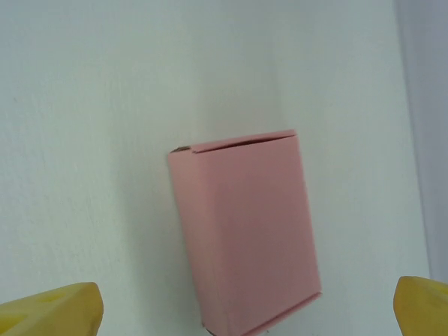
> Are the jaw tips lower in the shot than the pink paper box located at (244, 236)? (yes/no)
yes
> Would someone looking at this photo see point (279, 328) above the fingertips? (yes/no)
no
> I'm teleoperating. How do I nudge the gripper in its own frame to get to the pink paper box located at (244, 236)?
right 0.1 centimeters, down 5.4 centimeters, forward 10.1 centimeters
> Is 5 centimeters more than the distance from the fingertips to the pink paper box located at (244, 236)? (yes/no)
no
